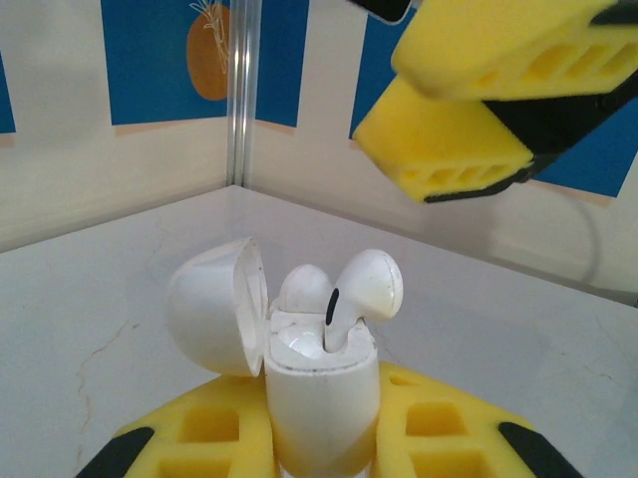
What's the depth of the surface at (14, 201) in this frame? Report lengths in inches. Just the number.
18.8

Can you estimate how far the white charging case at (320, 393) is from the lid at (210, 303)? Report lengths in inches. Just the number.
0.9

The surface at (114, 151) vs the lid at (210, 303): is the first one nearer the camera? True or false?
false

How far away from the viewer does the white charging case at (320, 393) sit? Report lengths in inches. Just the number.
2.4

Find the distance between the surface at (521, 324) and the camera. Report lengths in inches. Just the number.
17.7

